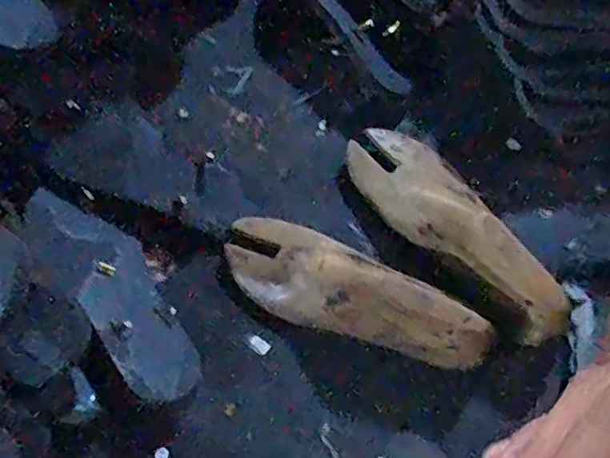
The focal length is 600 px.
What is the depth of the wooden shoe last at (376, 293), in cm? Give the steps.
Opposite edges: (223, 245), (482, 361)
Real span ≈ 23.5 cm
Apparent span = √((482 - 223)² + (361 - 245)²) = 284 px
Depth = focal length × real span / apparent span = 600 × 23.5 / 284 = 49.6 cm
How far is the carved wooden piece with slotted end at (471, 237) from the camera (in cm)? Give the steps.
Opposite edges: (365, 131), (566, 332)
Real span ≈ 24.0 cm
Apparent span = √((566 - 365)² + (332 - 131)²) = 284 px
Depth = focal length × real span / apparent span = 600 × 24.0 / 284 = 50.7 cm
